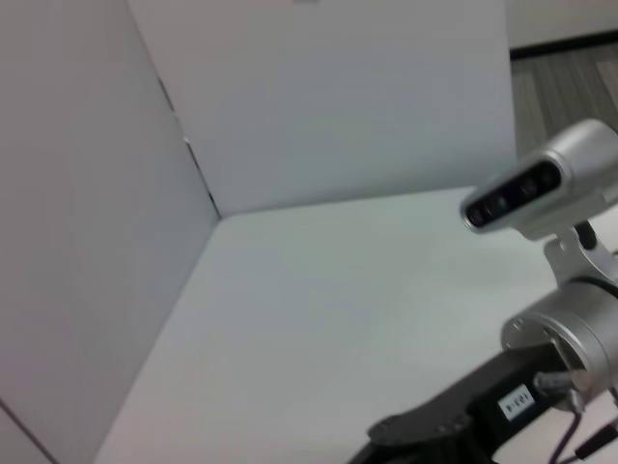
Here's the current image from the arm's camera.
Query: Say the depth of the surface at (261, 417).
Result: ~0.518 metres
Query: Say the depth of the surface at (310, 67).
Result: ~0.680 metres
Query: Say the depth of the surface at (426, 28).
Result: ~0.634 metres
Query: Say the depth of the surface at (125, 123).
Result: ~0.647 metres
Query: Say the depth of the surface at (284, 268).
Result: ~0.675 metres
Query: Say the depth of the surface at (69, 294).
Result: ~0.533 metres
